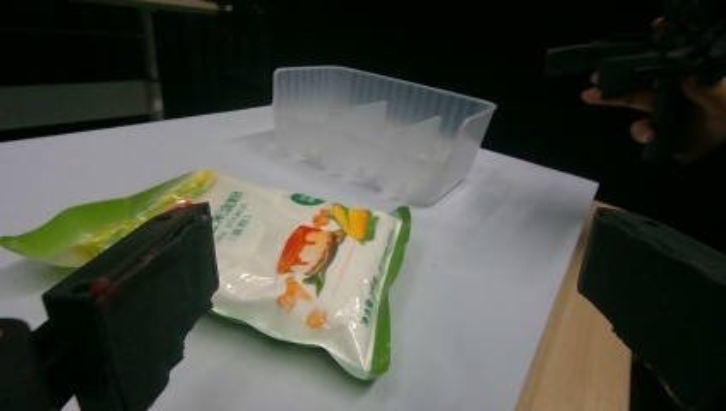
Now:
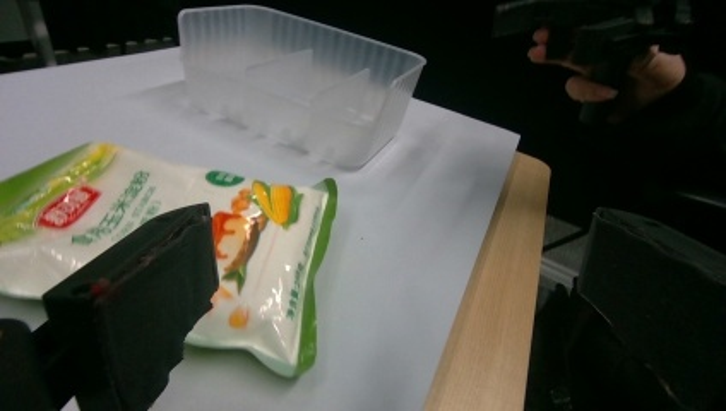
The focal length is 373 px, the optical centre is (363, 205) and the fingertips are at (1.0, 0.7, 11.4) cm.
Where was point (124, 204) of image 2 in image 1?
[219, 217]
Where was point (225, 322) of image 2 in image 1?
[302, 322]
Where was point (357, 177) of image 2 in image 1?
[428, 212]
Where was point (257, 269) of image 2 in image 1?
[335, 277]
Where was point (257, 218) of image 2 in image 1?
[336, 232]
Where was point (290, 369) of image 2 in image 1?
[363, 373]
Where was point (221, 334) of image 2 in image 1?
[299, 333]
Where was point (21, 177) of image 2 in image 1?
[142, 192]
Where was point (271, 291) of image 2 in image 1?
[347, 298]
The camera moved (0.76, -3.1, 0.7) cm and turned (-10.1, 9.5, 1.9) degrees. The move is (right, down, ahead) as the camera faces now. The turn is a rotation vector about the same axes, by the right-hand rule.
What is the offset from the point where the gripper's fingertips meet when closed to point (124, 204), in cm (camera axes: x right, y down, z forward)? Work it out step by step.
Match in image 1: (219, 217)
Lens distortion: small
Corrected for the turn = (219, 217) rotated by (10.1, -9.5, -1.9) degrees = (140, 155)
Shift in y = 155 - 204 = -49 px
Pixels from centre = 155 - 205 = -50 px
Depth = (focal length * move down - pixels from centre * move ahead) / shift = (373 * (-3.1) - (-50) * 0.7) / (-49) = (-1156.3 - (-35)) / (-49) = -1121.3 / (-49) = 22.9 cm
Right of the camera = (x - centre x) * depth / focal length = (124 - 363) * 22.9 / 373 = -14.7 cm
Down from the camera = (y - centre y) * depth / focal length = (204 - 205) * 22.9 / 373 = -0.1 cm
Offset = (right, down, depth) - fingertips = (-14.7, -0.1, 22.9) - (1.0, 0.7, 11.4) = (-15.7, -0.8, 11.5) cm
Between the fingers? no
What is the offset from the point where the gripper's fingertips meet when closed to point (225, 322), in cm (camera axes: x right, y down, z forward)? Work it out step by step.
Match in image 1: (302, 322)
Lens distortion: small
Corrected for the turn = (302, 322) rotated by (10.1, -9.5, -1.9) degrees = (243, 259)
Shift in y = 259 - 322 = -63 px
Pixels from centre = 259 - 205 = 54 px
Depth = (focal length * move down - pixels from centre * move ahead) / shift = (373 * (-3.1) - 54 * 0.7) / (-63) = (-1156.3 - 37.8) / (-63) = -1194.1 / (-63) = 19.0 cm
Right of the camera = (x - centre x) * depth / focal length = (225 - 363) * 19.0 / 373 = -7.0 cm
Down from the camera = (y - centre y) * depth / focal length = (322 - 205) * 19.0 / 373 = 6.0 cm
Offset = (right, down, depth) - fingertips = (-7.0, 6.0, 19.0) - (1.0, 0.7, 11.4) = (-8.0, 5.3, 7.6) cm
Between the fingers? no
